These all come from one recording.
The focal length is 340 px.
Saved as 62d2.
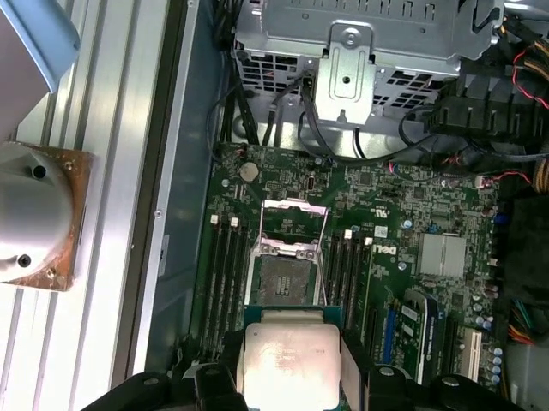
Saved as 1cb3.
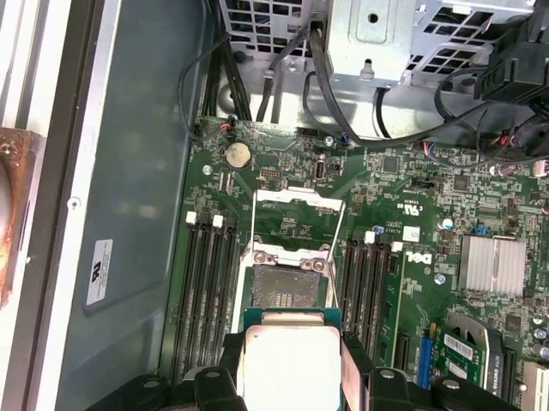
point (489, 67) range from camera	22.7 centimeters.
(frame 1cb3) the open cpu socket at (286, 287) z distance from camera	26.5 centimeters.
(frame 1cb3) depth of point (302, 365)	14.6 centimeters.
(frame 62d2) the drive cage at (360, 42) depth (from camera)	28.4 centimeters.
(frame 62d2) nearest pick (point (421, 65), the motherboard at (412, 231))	Point (421, 65).
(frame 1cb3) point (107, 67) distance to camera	12.7 centimeters.
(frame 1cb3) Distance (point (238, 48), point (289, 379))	25.3 centimeters.
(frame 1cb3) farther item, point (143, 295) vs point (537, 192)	Point (537, 192).
